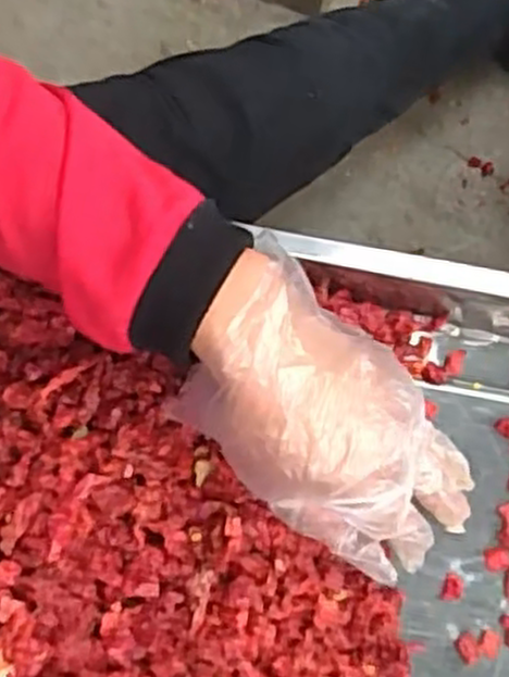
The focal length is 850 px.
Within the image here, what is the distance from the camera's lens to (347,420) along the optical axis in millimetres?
380

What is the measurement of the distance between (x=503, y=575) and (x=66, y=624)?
22.4 cm

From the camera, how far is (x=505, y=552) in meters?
0.464

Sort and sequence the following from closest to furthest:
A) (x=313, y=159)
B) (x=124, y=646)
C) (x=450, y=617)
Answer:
(x=124, y=646) < (x=450, y=617) < (x=313, y=159)

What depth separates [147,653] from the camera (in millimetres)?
414

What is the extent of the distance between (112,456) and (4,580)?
0.242 feet

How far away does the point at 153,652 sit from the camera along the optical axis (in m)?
0.414

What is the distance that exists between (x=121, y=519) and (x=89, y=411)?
0.055 meters

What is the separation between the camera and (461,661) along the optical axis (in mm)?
459

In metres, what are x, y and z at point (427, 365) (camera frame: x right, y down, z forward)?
(0.096, 0.014, 0.475)

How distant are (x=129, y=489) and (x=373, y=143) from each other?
1.897ft

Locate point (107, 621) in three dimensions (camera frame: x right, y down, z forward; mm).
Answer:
(-69, 131, 416)

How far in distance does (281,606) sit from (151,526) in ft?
0.243

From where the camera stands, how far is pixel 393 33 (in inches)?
26.96

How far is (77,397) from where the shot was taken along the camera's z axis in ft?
1.436

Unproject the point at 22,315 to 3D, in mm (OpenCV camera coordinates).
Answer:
(-122, -13, 451)

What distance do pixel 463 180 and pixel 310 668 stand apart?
0.586 metres

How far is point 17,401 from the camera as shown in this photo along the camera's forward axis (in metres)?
0.432

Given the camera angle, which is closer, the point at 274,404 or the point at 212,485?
the point at 274,404

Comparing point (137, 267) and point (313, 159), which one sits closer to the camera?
point (137, 267)

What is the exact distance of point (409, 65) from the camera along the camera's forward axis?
2.261 feet

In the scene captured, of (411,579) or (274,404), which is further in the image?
(411,579)

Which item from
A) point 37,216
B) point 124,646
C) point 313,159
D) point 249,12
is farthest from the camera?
point 249,12
